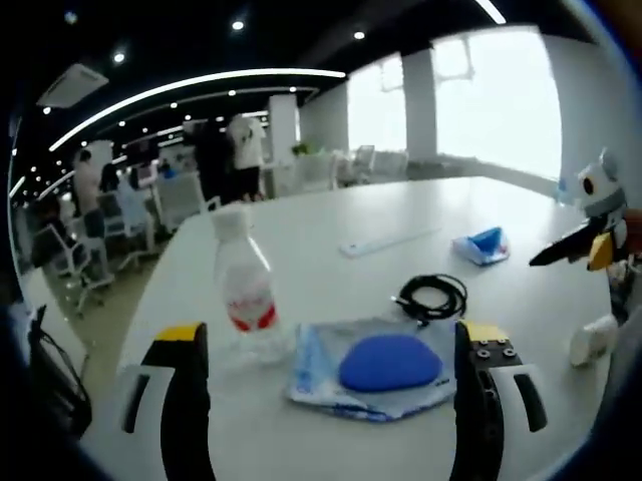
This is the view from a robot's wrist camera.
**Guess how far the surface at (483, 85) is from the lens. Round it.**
Approx. 59 in.

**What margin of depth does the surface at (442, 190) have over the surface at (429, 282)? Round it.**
Approx. 27 in.

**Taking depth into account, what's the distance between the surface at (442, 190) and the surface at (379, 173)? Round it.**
Approx. 69 in.

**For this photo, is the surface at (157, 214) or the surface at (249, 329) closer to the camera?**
The surface at (249, 329).

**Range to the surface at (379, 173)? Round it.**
Approx. 104 in.

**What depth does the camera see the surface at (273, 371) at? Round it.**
Approx. 8 in.

